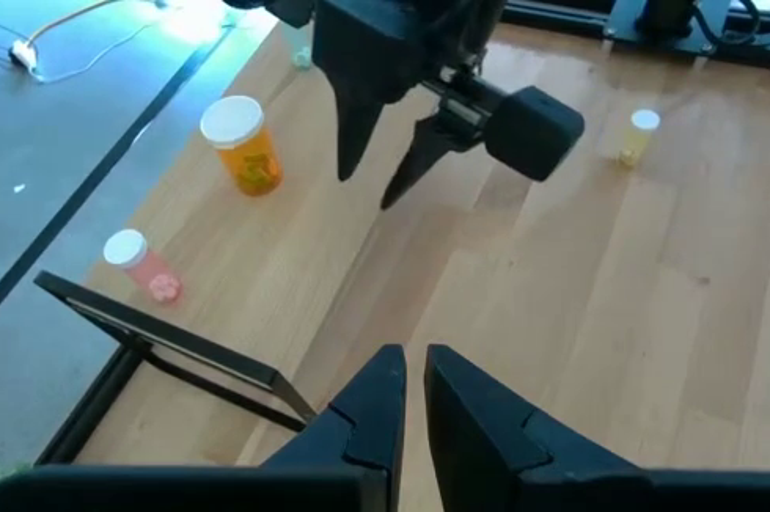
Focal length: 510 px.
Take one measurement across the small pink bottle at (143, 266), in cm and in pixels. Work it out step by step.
True span ≈ 6.3 cm
Opposite edges: (112, 235), (174, 298)
Apparent span = √((174 − 112)² + (298 − 235)²) = 88 px
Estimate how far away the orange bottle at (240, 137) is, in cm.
36.8
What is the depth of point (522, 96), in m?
0.252
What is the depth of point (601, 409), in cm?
43.3
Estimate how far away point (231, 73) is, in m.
1.933
